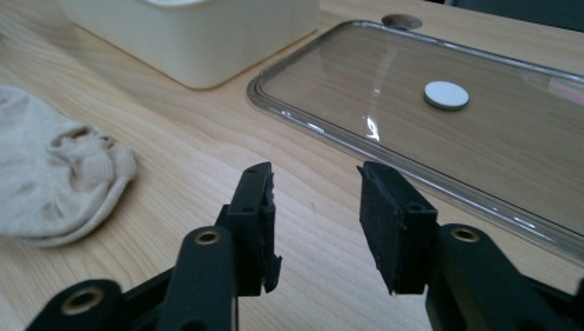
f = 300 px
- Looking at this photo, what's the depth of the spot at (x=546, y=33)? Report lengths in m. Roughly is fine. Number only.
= 0.34
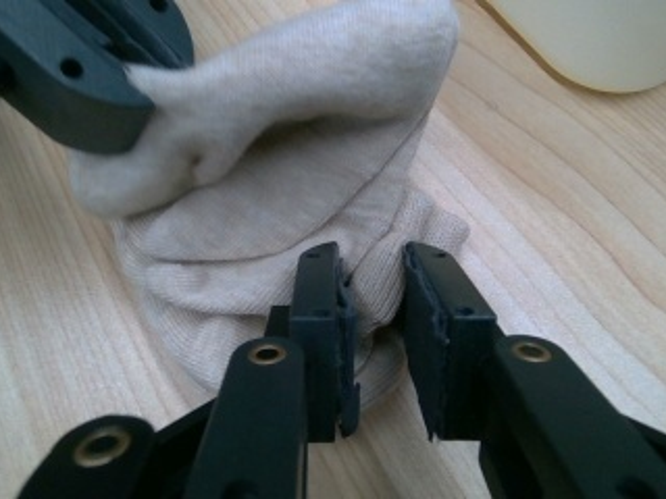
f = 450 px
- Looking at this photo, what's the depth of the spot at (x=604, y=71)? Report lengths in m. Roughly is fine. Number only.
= 0.14
